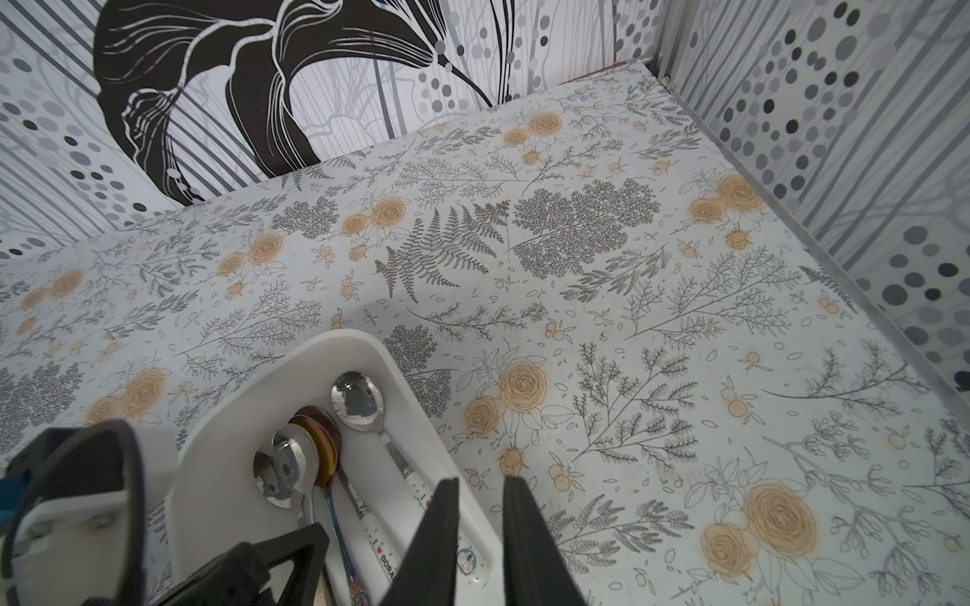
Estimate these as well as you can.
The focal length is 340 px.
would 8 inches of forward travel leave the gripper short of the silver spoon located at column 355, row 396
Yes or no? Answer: no
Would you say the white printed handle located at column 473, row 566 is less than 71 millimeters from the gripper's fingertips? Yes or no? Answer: no
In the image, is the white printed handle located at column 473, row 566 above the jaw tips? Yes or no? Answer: no
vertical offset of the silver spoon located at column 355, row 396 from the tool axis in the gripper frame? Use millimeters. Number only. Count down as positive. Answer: +96
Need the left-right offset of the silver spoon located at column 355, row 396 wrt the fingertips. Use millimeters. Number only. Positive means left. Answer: +102
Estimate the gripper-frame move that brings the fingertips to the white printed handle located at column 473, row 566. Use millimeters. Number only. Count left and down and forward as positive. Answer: [+6, +155, +64]
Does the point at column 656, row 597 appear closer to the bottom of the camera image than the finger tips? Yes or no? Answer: yes
